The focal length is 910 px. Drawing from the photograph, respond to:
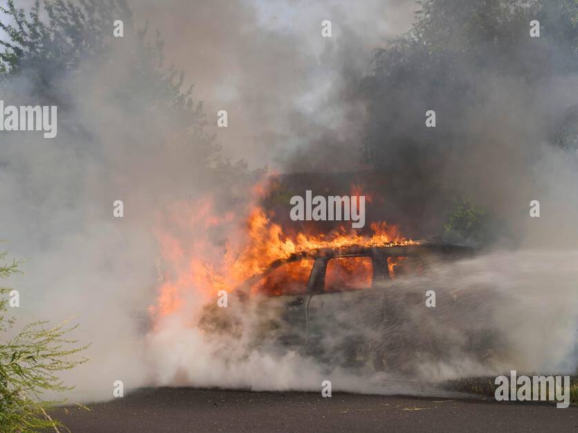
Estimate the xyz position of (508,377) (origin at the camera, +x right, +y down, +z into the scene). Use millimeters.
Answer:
(2652, 1941, 10784)

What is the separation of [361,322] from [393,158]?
186 inches

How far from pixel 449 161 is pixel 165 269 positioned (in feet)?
16.5

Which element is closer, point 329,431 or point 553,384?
point 329,431

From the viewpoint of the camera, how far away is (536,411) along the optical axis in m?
9.43

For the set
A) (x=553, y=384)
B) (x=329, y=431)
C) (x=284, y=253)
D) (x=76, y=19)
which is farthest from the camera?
(x=76, y=19)

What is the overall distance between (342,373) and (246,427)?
2.35m

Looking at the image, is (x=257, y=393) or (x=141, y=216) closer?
(x=257, y=393)

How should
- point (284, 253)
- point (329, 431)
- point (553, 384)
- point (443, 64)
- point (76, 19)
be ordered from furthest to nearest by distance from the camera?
point (76, 19) > point (443, 64) > point (284, 253) > point (553, 384) > point (329, 431)

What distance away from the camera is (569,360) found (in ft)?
39.8

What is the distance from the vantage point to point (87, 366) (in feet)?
41.2

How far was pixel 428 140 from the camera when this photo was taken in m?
15.2

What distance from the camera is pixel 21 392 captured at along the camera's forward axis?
5.55 metres

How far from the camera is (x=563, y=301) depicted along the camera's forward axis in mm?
11106

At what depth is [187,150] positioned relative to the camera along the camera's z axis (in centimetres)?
1565

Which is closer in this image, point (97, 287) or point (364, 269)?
point (364, 269)

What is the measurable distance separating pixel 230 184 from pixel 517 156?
4.66 metres

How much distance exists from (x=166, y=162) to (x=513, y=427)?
8.46 metres

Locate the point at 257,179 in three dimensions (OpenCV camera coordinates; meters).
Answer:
(-0.50, -0.59, 14.40)

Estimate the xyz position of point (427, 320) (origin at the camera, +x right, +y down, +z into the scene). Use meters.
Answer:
(1.70, 1.27, 10.99)

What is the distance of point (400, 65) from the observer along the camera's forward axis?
15.6 metres

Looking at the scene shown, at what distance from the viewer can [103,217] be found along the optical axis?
14644 mm

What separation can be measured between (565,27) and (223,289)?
396 inches
